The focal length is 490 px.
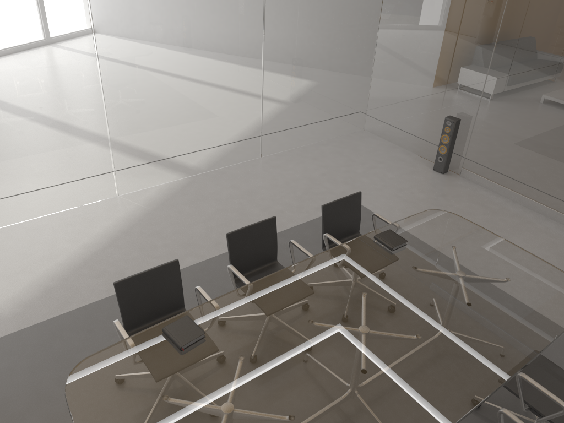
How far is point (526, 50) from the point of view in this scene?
16.5ft

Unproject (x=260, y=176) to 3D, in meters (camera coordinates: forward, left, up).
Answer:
(5.84, 0.26, 0.42)

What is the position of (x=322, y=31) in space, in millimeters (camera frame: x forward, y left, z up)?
(5972, -495, 2199)

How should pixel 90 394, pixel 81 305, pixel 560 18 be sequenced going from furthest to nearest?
1. pixel 560 18
2. pixel 81 305
3. pixel 90 394

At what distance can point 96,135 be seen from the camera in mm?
4850

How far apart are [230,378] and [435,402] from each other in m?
1.01

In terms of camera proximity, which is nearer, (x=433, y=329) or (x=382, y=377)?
(x=382, y=377)

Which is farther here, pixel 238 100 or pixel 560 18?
pixel 238 100

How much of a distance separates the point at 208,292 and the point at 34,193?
2.10 meters

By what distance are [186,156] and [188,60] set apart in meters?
1.08

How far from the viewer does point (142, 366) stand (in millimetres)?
2473

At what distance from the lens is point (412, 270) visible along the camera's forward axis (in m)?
3.25

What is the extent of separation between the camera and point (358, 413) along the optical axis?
2.30 meters

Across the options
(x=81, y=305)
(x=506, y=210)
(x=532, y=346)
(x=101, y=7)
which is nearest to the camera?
(x=532, y=346)

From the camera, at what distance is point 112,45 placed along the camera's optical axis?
456 cm

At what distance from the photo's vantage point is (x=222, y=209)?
518 centimetres

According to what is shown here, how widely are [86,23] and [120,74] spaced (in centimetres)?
54

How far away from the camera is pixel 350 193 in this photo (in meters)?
5.59

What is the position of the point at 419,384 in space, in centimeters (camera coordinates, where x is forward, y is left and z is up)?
(246, -69, -87)

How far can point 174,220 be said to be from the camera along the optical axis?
4942 mm

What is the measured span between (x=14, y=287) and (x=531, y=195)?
206 inches

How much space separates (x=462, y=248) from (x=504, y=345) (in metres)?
0.92

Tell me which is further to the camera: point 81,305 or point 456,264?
point 81,305
